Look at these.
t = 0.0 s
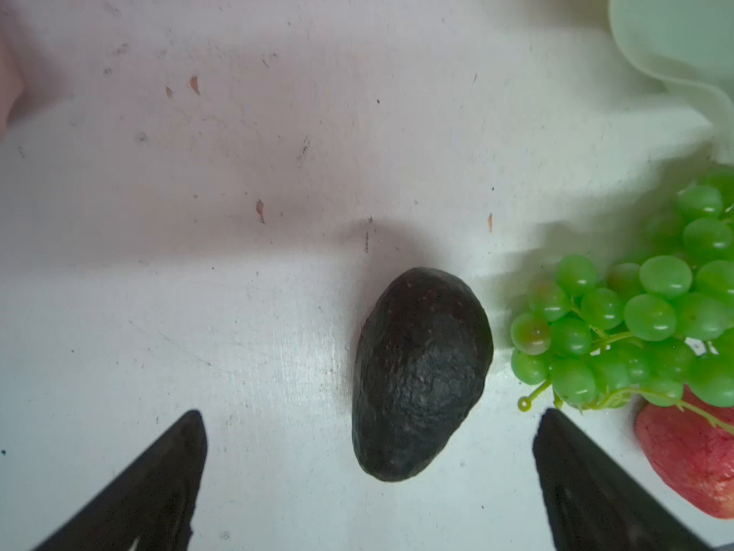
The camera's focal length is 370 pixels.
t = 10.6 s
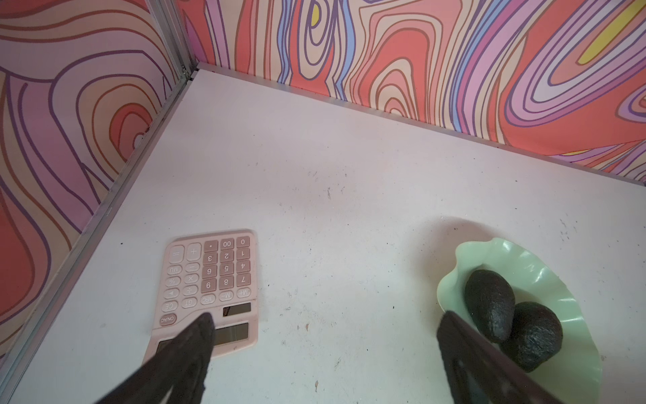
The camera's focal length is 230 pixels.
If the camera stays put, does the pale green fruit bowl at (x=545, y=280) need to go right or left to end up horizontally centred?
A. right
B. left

B

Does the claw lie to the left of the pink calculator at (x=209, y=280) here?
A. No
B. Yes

A

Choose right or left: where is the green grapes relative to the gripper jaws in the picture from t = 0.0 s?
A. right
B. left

A

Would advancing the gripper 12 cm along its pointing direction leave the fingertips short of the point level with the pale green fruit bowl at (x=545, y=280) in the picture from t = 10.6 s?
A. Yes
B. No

A

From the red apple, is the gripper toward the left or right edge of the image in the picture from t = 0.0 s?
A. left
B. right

A

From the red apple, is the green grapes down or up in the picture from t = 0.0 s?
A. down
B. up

B

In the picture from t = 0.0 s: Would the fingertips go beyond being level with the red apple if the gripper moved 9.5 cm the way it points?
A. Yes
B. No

A

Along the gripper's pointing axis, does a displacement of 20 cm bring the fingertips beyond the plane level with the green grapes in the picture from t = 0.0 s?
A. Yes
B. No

A

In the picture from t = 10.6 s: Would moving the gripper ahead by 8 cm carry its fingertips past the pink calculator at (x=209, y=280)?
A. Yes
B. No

B

